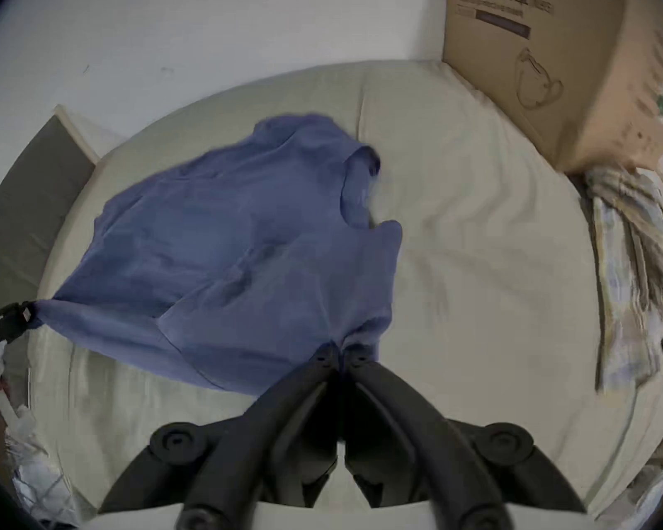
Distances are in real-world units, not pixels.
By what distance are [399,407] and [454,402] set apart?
15.5 cm

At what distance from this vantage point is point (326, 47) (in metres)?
0.514

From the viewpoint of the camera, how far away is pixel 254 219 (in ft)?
0.876

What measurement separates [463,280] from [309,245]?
0.162 m

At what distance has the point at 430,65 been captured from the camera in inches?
19.67

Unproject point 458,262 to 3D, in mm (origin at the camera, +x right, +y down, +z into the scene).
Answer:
(133, -2, 223)

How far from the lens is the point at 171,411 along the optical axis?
0.191 meters

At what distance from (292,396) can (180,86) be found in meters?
0.954

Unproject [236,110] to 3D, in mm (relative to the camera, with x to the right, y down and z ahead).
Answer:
(-243, -380, 473)

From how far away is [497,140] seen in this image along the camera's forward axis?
30.4 cm

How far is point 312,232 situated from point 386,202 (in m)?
0.097

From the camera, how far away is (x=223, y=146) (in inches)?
15.45

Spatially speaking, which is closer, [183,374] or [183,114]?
[183,374]

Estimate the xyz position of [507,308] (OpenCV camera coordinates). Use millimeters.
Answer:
(177, 47, 193)

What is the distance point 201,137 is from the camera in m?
0.436

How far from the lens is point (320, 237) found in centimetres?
24.4

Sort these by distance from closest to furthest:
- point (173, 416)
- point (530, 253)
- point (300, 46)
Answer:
point (173, 416) < point (530, 253) < point (300, 46)

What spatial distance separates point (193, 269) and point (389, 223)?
236 millimetres

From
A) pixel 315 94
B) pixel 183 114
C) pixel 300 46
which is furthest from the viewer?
pixel 183 114

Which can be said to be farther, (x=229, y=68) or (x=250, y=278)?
(x=229, y=68)

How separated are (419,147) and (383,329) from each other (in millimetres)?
273

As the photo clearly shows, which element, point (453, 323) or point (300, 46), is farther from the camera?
point (300, 46)

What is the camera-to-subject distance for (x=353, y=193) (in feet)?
0.866
